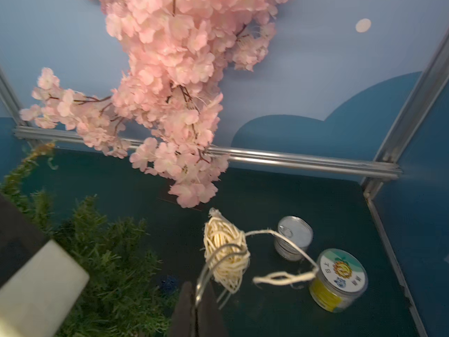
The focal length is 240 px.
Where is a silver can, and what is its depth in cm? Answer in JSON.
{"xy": [294, 236], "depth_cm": 54.8}
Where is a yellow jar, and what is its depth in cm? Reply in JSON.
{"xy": [336, 280], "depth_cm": 44.5}
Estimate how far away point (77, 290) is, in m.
0.097
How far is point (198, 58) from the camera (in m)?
0.347
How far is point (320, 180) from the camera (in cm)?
74.4
